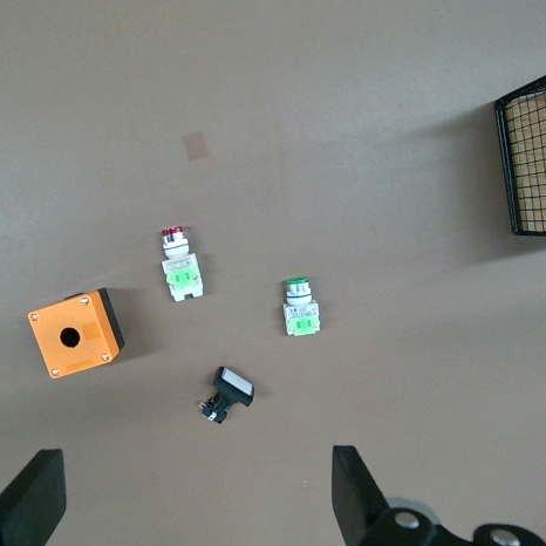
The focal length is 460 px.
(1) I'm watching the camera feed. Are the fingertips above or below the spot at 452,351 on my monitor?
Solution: below
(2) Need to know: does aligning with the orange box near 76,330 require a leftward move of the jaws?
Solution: yes
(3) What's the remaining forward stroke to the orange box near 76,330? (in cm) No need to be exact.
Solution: 32
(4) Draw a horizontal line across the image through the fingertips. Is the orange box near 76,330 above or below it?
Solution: above
